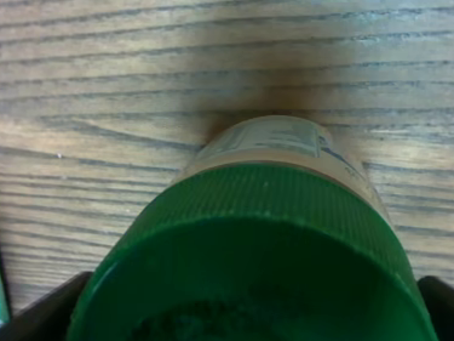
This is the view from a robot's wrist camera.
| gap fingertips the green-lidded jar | 39 millimetres |
